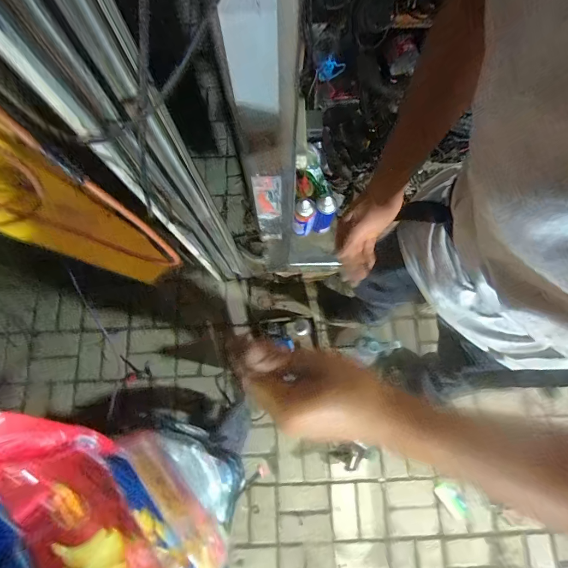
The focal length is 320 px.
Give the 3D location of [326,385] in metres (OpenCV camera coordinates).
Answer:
(0.030, 0.071, 0.222)

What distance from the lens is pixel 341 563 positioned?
3.559 feet

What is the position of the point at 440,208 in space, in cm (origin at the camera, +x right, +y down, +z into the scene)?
(22.5, -10.8, 45.3)

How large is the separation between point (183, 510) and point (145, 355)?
36.46 inches

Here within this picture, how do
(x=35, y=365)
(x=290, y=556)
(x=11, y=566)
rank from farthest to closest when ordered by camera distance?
(x=35, y=365)
(x=290, y=556)
(x=11, y=566)

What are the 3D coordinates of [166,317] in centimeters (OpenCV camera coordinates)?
(-47.1, 13.4, 126.2)

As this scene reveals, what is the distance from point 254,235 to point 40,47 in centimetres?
107.7

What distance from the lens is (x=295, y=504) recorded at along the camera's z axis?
1.15m

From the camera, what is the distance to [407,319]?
1.24m

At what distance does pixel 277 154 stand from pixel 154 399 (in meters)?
1.07

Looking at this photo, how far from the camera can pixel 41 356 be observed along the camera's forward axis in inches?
48.19

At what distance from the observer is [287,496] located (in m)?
1.16

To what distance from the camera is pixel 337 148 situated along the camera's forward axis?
37.97 inches

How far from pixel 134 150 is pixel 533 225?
0.39 metres

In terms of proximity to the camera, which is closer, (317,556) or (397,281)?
(397,281)

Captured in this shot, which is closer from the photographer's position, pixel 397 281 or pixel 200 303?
pixel 397 281

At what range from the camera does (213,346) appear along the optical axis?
1247mm

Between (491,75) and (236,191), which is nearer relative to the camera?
(491,75)

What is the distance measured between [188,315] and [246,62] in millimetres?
1068

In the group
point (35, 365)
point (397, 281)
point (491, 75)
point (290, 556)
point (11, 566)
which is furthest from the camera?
point (35, 365)

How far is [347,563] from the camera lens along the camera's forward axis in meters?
1.09

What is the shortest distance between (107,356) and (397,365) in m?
1.12

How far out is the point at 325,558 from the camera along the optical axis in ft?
3.57
